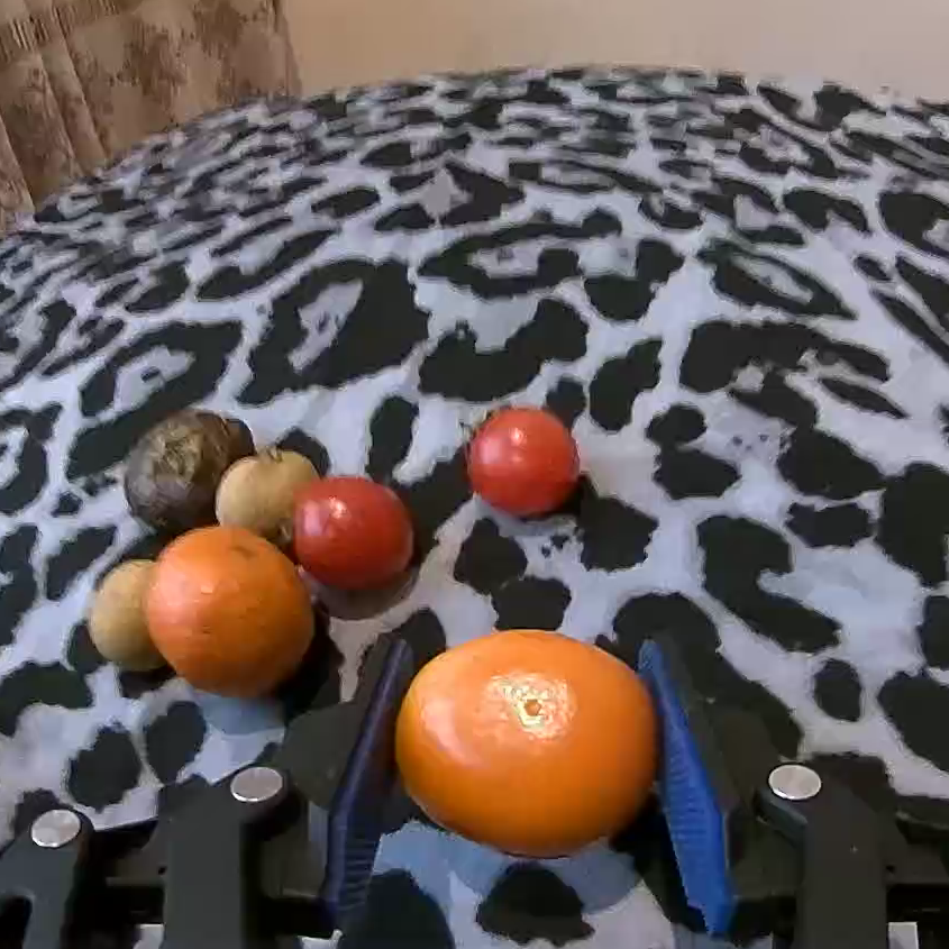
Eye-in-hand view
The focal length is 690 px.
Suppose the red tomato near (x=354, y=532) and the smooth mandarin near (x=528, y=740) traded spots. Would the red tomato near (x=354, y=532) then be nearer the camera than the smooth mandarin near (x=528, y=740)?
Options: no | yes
yes

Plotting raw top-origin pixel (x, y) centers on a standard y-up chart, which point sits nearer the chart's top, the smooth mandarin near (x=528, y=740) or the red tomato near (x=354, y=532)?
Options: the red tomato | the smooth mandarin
the smooth mandarin

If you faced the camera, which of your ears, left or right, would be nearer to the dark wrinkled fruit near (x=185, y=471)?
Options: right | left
right

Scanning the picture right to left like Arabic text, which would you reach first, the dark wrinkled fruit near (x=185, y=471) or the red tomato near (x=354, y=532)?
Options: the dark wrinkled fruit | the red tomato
the red tomato

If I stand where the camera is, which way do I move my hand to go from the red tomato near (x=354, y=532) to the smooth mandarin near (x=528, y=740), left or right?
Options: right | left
right

